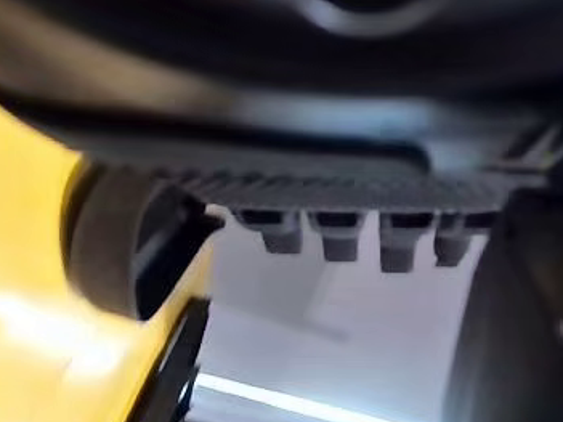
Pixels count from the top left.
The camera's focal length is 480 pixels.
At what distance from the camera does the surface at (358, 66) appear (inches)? 2.2 in
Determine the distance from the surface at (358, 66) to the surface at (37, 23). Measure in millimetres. 33 mm
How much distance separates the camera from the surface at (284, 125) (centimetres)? 6.1 cm
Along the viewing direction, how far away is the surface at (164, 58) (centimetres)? 5.9 cm
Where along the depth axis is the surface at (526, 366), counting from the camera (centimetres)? 4.8 cm
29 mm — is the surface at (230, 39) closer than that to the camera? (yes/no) no
